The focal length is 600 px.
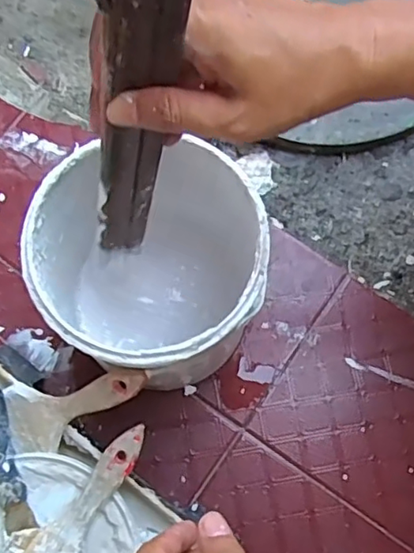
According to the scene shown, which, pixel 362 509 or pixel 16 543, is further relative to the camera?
pixel 362 509

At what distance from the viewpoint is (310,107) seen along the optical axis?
1.008ft

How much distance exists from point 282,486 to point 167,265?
0.249 metres

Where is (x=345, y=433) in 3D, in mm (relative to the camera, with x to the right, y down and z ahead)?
(139, 156, 584)

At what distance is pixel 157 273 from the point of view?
618 mm

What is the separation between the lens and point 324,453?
1.896 feet

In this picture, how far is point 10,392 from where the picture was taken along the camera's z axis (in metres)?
0.518

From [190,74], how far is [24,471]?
1.186 ft

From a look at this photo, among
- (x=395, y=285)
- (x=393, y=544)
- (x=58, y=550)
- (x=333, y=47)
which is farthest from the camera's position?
(x=395, y=285)

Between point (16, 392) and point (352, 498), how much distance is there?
1.095 ft

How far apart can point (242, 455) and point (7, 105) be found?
0.481 m

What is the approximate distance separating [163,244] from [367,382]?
25.4 cm

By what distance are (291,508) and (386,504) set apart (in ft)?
0.305

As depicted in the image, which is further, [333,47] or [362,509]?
[362,509]

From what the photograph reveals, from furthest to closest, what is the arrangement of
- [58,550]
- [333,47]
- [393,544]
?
1. [393,544]
2. [58,550]
3. [333,47]

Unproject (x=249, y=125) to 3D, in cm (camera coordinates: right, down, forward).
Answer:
(2.1, -7.6, 30.6)

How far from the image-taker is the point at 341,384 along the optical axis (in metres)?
0.601

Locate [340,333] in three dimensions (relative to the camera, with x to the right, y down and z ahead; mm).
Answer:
(139, 59, 616)

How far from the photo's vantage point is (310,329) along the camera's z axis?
0.619 meters

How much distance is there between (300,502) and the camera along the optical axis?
1.852ft

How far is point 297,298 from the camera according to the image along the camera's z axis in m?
0.630

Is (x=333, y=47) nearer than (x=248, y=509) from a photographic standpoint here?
Yes

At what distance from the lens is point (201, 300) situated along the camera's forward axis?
2.002ft
